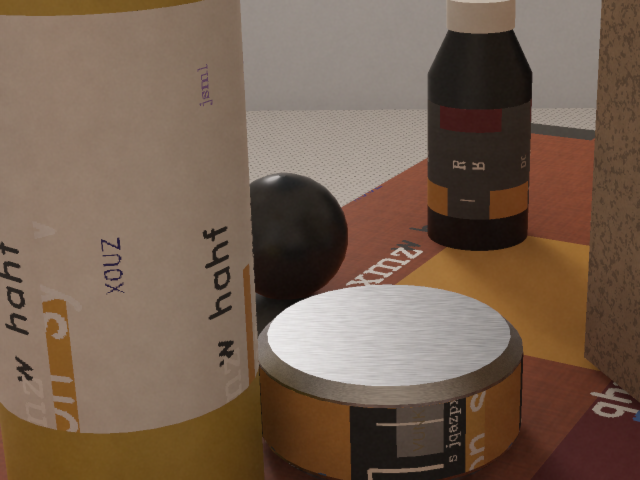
Ranking the can @ (x=390, y=384) and the ball @ (x=295, y=235) by distance from the camera, which comes out farther?
=> the ball
Tell me the distance from the viewpoint to the bottle @ (x=479, y=130). I need it in cm.
=> 53.4 cm
Kindly provide the distance between the bottle @ (x=479, y=130) and the point at (x=292, y=314). I need it in cm.
=> 16.6 cm
Please tell me whether the point at (x=452, y=353) or the point at (x=449, y=126) is farther from the camera.
=> the point at (x=449, y=126)
Find the distance between the ball @ (x=295, y=235) and the point at (x=303, y=431). I need it in cm.
=> 12.5 cm
